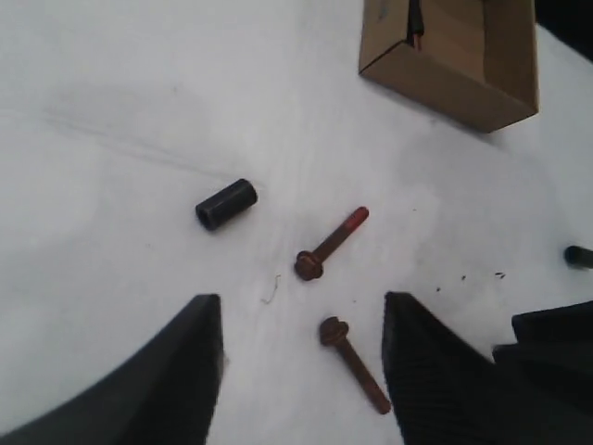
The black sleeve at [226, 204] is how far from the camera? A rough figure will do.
About 266 mm from the camera.
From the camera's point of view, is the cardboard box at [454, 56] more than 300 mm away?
yes
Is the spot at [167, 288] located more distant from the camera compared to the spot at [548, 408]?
yes
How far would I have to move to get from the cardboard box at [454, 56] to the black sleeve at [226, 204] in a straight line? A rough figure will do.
Close to 279 mm.
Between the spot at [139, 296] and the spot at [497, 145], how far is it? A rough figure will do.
Roughly 349 mm in a straight line.
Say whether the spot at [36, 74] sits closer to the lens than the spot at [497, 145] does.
yes
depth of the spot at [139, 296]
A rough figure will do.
It's about 245 mm away.
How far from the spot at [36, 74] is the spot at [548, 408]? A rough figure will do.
Roughly 268 mm.
